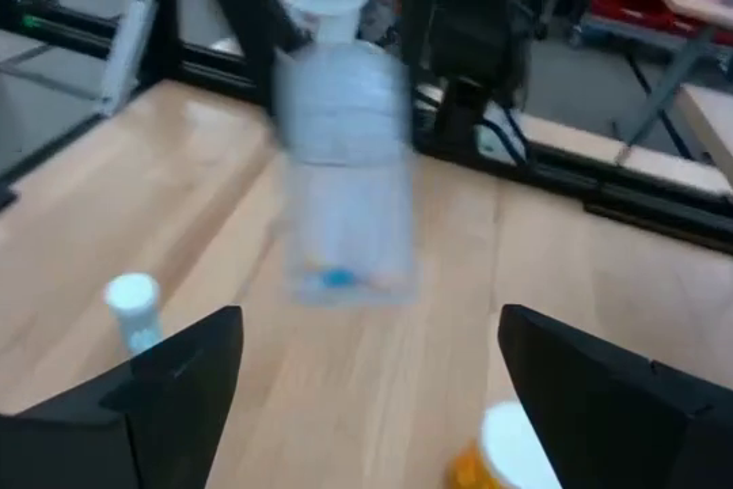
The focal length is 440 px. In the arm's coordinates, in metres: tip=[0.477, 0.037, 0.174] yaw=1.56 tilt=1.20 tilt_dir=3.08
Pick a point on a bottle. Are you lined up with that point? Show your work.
Bottle: at (346, 190)
Where the gripper would land if lowered straight down: (369, 321)
Gap right in the image ≈ -0.010 m
Gap up in the image ≈ 0.017 m
Image right, in the arm's axes = (cos(yaw), sin(yaw)) = (cos(1.56), sin(1.56)) = (0.011, 1.000)
Image up, in the arm's axes = (-sin(yaw), cos(yaw)) = (-1.000, 0.011)
Move = gap right · image right + gap up · image up = -0.010 · (0.011, 1.000) + 0.017 · (-1.000, 0.011) = (-0.017, -0.010) m
Target = tip + move = (0.477, 0.037) + (-0.017, -0.010) = (0.460, 0.027) m
Distance to move = √((-0.017)² + (-0.010)²) = 0.01972 m
Lined up (within 0.02 m)? 0.01972 < 0.02, so yes
